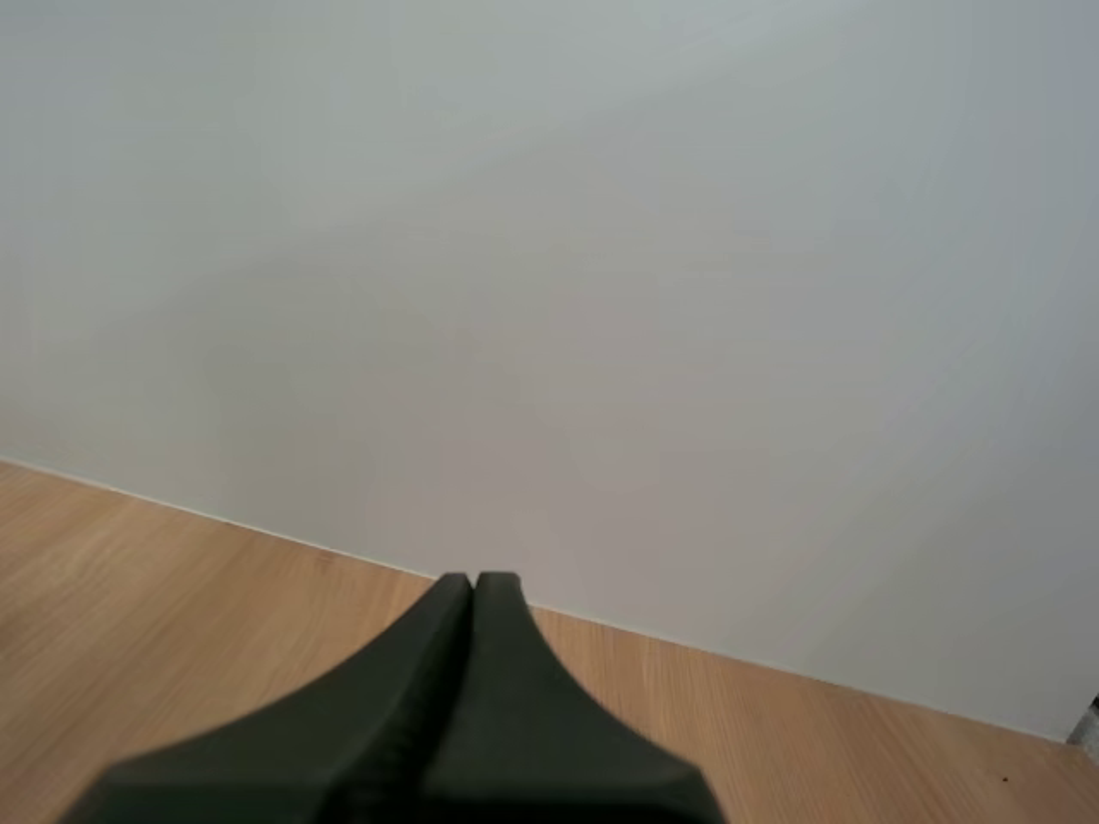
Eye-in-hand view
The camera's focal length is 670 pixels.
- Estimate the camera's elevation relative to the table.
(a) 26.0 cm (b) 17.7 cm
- a
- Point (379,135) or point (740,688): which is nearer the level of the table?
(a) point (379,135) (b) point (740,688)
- b
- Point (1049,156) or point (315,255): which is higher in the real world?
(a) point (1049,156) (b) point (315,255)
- a
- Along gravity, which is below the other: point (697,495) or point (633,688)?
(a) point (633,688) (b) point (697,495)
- a
